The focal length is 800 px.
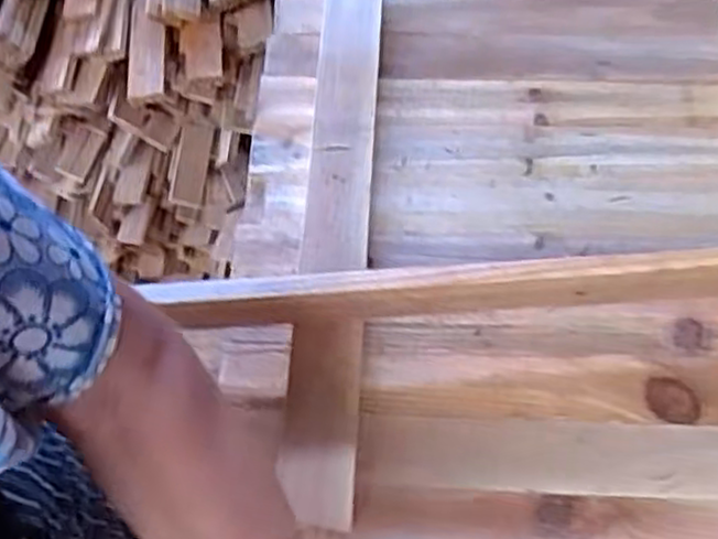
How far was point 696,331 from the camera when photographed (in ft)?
1.96

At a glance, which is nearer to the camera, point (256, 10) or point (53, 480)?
point (53, 480)

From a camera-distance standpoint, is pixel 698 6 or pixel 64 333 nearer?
pixel 64 333

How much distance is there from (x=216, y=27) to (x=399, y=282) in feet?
2.27

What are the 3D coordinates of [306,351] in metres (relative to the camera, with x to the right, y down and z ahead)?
(-0.039, 0.060, 0.584)

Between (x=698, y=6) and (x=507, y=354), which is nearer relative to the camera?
(x=507, y=354)

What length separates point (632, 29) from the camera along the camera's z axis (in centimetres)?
72.7

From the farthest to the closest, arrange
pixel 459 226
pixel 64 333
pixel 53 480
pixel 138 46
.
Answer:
1. pixel 138 46
2. pixel 459 226
3. pixel 53 480
4. pixel 64 333

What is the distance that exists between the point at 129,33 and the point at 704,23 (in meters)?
0.77

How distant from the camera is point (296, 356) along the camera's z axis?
0.59 metres

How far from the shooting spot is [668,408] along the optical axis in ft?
1.89

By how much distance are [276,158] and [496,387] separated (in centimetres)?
26.7

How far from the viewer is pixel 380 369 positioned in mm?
598

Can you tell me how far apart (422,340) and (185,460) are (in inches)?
10.77

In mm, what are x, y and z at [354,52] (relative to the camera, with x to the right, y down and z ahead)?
(-5, -193, 707)

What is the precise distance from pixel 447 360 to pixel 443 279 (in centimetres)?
8.5

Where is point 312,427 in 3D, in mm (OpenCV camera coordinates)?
(-34, 115, 581)

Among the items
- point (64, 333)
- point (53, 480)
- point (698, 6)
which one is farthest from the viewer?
point (698, 6)

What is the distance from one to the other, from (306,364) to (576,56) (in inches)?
14.66

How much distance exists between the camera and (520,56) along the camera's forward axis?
0.72m

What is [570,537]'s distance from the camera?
541mm

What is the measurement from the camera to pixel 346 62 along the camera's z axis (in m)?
0.70

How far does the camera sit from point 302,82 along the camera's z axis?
710 millimetres
